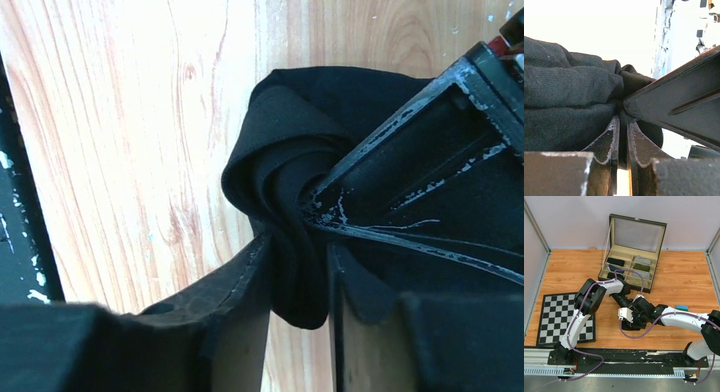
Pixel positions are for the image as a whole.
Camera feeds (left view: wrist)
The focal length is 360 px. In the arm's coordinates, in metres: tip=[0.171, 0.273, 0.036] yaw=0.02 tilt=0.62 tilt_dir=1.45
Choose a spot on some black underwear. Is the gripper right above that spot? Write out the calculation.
Black underwear: at (285, 179)
Going straight down, the gripper lands at: (299, 241)
Error right in the picture ≈ -0.004 m
Error up in the picture ≈ 0.029 m
Picture right, in the arm's axes = (cos(yaw), sin(yaw)) = (cos(0.02), sin(0.02)) = (1.000, 0.020)
Picture up, in the arm's axes = (-sin(yaw), cos(yaw)) = (-0.020, 1.000)
Move = error right × picture right + error up × picture up = -0.004 × (1.000, 0.020) + 0.029 × (-0.020, 1.000) = (-0.005, 0.029) m
New position = tip + move = (0.171, 0.273) + (-0.005, 0.029) = (0.166, 0.302) m
Length of the move = √((-0.005)² + 0.029²) = 0.029 m
Lined up (within 0.02 m)? 0.029 ≥ 0.02, so no
